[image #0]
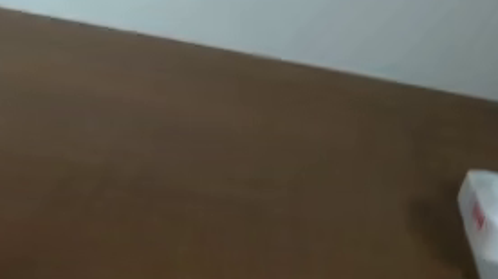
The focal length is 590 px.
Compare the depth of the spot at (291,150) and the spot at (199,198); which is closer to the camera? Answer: the spot at (199,198)
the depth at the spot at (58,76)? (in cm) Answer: 52.1 centimeters
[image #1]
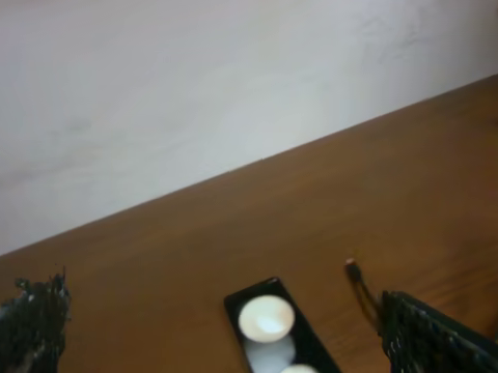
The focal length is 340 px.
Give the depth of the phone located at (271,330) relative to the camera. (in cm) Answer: 33.1 centimeters
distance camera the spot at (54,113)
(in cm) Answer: 50.6 centimeters
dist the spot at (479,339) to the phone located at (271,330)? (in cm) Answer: 28.6 centimeters
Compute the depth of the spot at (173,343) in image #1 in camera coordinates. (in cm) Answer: 34.8 centimeters
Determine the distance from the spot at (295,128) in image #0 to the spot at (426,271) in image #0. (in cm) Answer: 17.0 centimeters
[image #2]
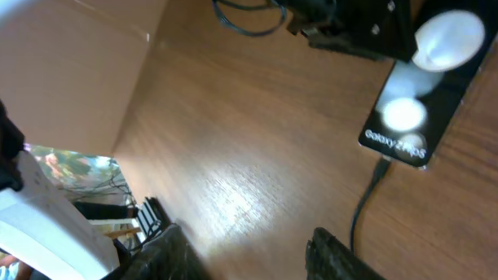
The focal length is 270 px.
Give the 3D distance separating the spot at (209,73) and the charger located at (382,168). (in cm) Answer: 37.6 centimeters
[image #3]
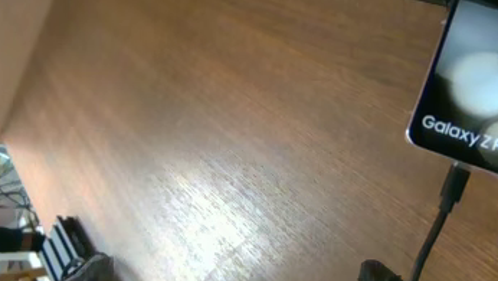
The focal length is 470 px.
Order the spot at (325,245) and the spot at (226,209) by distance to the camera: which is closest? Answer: the spot at (325,245)
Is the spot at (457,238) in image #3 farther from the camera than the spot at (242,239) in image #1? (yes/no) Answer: no
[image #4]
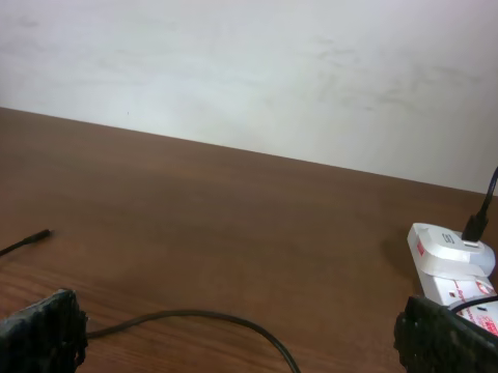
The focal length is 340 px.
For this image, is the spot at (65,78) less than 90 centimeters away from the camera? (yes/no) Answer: yes
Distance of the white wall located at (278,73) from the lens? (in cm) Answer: 56.8 centimeters
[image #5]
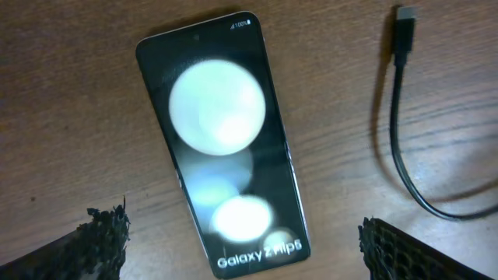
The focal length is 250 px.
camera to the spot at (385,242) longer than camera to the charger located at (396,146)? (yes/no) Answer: no
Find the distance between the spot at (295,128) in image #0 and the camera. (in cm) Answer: 51.7 centimeters
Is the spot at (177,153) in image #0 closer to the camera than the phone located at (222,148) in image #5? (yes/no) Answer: no
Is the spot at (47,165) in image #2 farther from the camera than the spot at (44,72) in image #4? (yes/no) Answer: yes
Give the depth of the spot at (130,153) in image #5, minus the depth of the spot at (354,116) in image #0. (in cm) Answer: -39.6 centimeters
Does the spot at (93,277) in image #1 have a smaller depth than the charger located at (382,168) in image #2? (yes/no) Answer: no
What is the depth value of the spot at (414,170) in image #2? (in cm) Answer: 24.8 centimeters
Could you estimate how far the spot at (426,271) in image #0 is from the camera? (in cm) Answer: 39.1 centimeters
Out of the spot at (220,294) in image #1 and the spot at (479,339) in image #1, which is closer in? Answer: the spot at (479,339) in image #1
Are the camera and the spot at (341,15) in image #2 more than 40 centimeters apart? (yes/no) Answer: no
